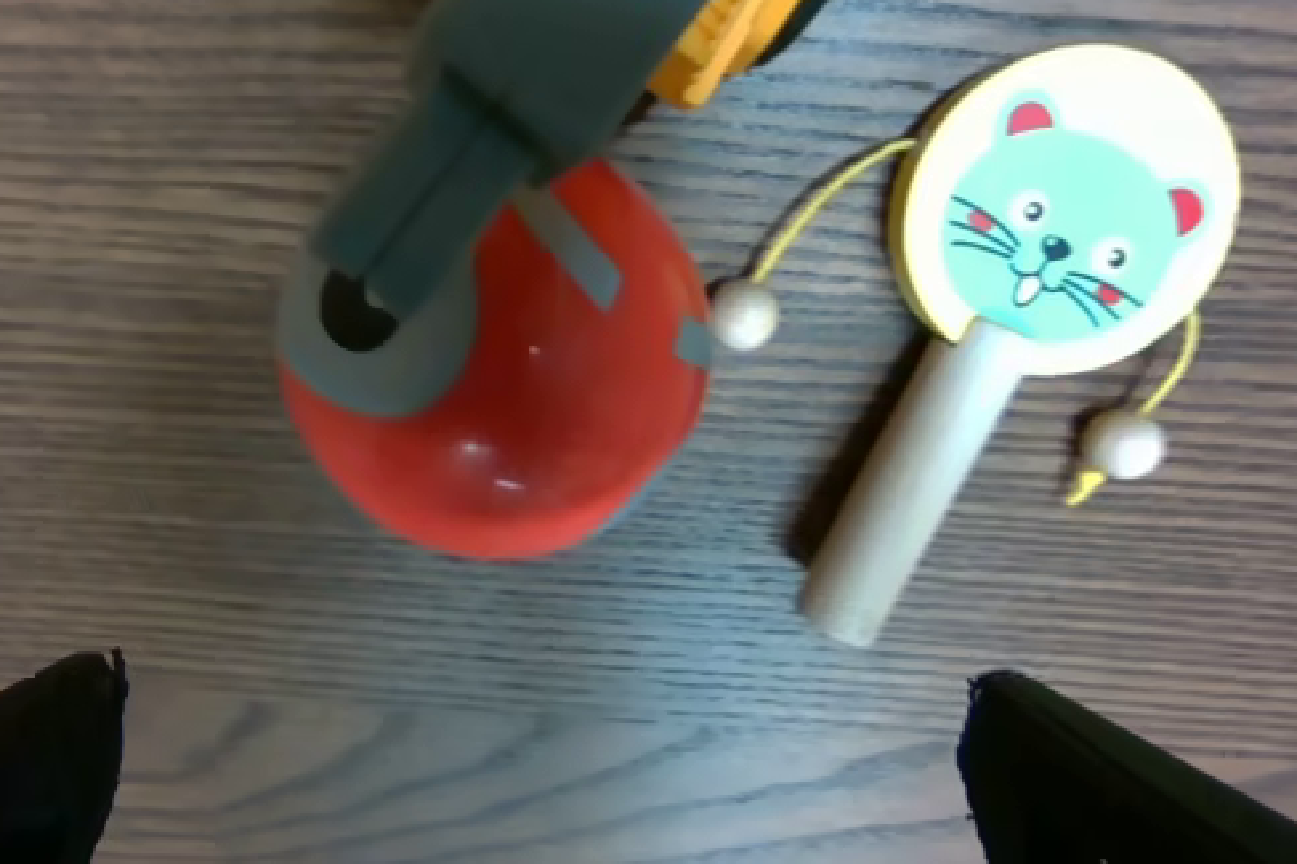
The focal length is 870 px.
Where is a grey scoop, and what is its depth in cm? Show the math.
Location: (559, 46)
Endpoints: (431, 5), (609, 135)
Size in pixels = √((609 − 431)² + (135 − 5)²) = 220 px
Real size ≈ 1.4 cm
Depth = focal length × real size / size in pixels = 870 × 1.4 / 220 = 5.5 cm
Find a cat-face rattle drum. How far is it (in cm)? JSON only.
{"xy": [1051, 229], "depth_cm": 13.2}
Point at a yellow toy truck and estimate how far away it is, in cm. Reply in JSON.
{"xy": [729, 19], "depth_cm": 9.1}
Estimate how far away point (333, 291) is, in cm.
10.0
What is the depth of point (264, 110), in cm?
14.3
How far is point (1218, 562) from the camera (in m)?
0.158
